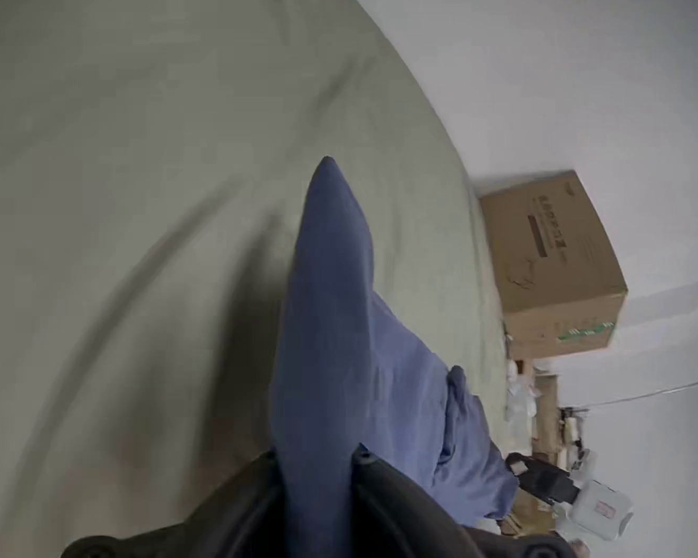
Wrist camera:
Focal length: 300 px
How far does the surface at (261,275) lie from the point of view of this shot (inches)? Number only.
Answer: 5.9
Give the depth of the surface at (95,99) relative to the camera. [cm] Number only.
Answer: 8.7
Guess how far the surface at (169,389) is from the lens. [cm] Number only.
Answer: 9.6
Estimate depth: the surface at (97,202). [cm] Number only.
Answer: 8.7
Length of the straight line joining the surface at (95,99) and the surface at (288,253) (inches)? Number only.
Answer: 5.2
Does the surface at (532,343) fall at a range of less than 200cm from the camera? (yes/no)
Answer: Yes
